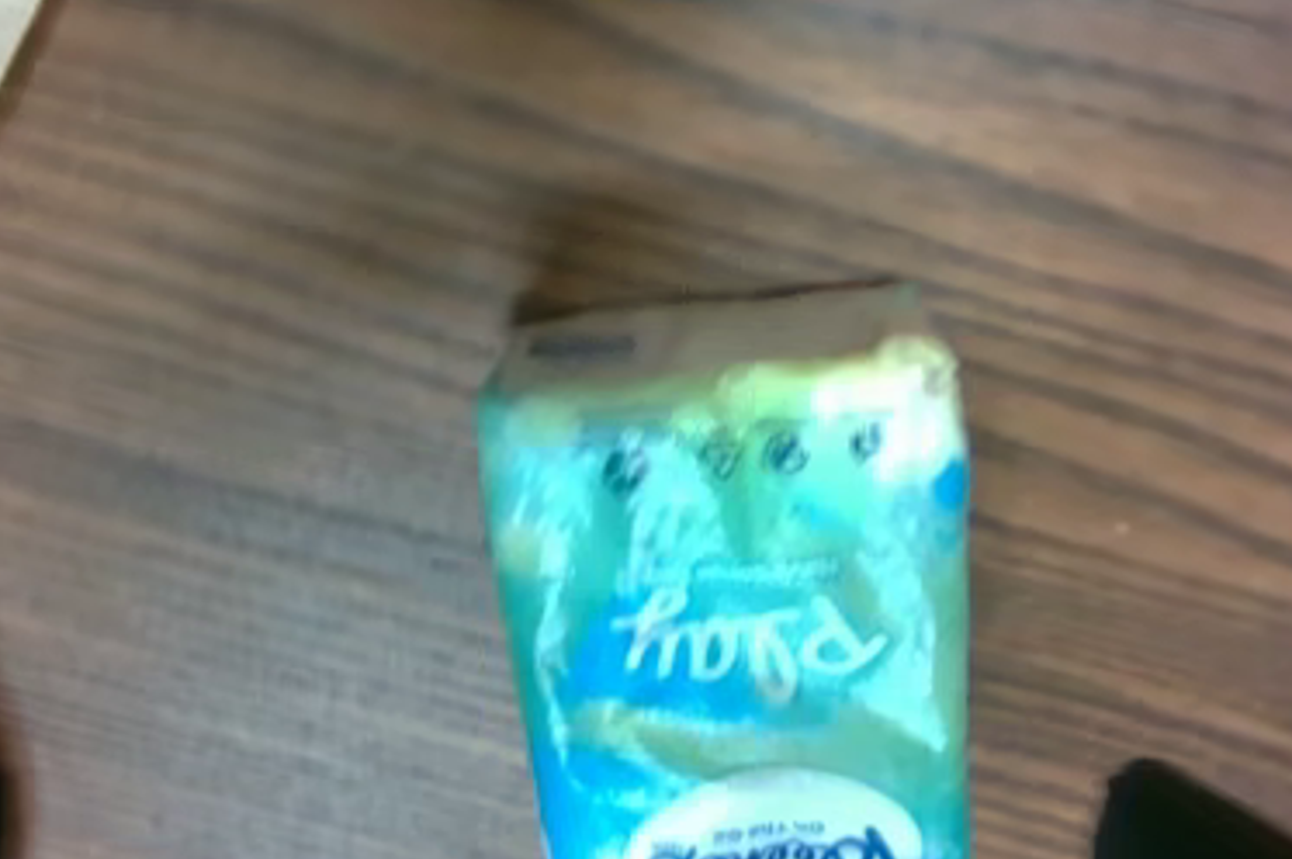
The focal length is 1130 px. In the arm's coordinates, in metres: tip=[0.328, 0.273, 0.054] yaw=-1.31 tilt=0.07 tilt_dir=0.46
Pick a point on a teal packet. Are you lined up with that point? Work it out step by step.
Teal packet: pixel (722, 438)
Where the gripper would land: (580, 696)
Error right in the image: about 0.013 m
Error up in the image: about 0.026 m
Image right, in the arm's axes = (cos(yaw), sin(yaw)) = (cos(-1.31), sin(-1.31)) = (0.258, -0.966)
Image up, in the arm's axes = (-sin(yaw), cos(yaw)) = (0.966, 0.258)
Move = error right * image right + error up * image up = 0.013 * (0.258, -0.966) + 0.026 * (0.966, 0.258) = (0.028, -0.006) m
Goal = tip + move = (0.328, 0.273) + (0.028, -0.006) = (0.356, 0.267) m
Distance to move = sqrt(0.028^2 + (-0.006)^2) = 0.029 m
Lined up (within 0.02 m)? 0.029 >= 0.02, so no
